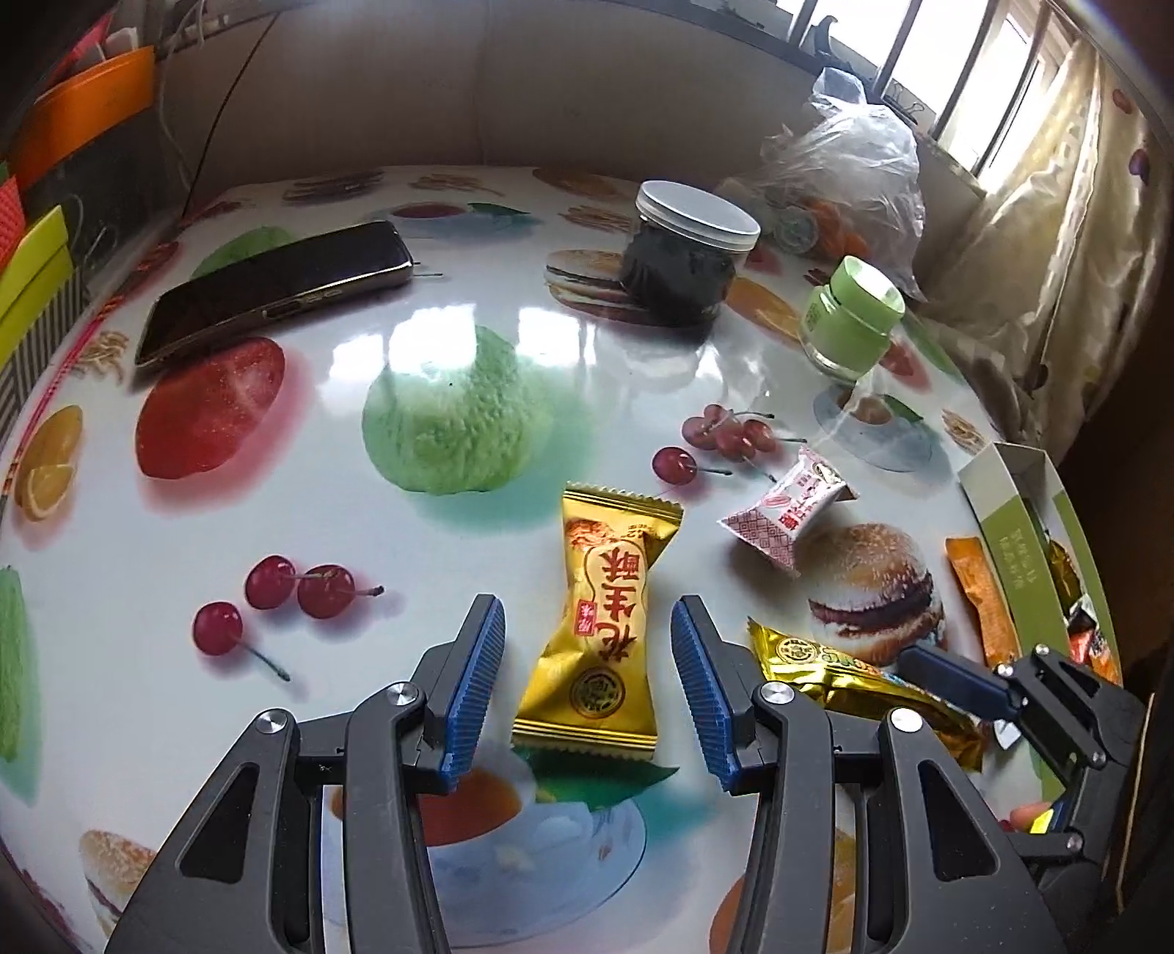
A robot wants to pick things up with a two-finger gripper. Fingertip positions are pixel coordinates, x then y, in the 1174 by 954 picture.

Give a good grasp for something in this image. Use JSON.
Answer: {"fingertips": [[518, 597], [671, 630]]}

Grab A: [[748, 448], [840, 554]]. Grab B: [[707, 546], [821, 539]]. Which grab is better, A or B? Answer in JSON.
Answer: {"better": "A", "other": "slips"}

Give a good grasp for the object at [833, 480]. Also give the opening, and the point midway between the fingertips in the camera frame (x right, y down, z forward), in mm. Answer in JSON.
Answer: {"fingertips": [[751, 469], [824, 550]], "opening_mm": 45, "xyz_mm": [81, 6, 166]}

